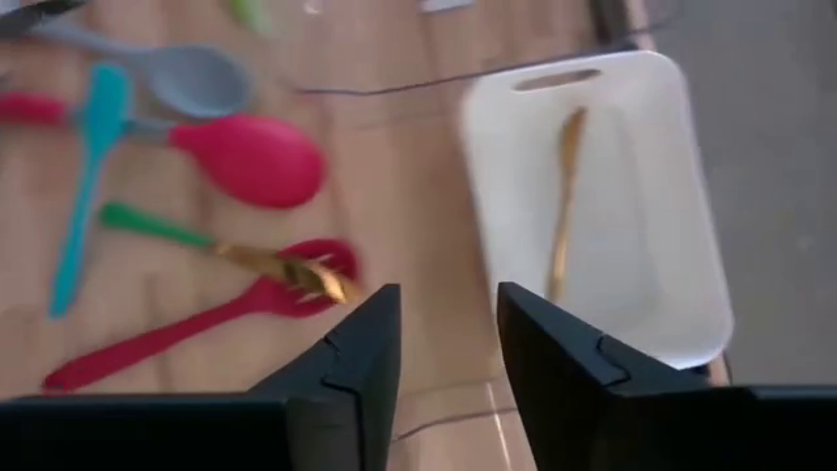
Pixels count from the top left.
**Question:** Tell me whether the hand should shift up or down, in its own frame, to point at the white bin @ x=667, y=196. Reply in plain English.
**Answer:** In the tool frame, pointing straight at the white bin @ x=667, y=196 requires the gripper to move down.

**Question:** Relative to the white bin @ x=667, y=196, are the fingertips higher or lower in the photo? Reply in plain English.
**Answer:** In the photo, the fingertips appear lower than the white bin @ x=667, y=196.

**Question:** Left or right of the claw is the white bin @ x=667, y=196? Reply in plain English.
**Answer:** From the hand's current position, the white bin @ x=667, y=196 is to the right.

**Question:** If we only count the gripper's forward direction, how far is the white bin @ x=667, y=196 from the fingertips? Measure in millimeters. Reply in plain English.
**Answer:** The white bin @ x=667, y=196 lies ahead of the gripper tips, along the gripper axis, by 195 mm.

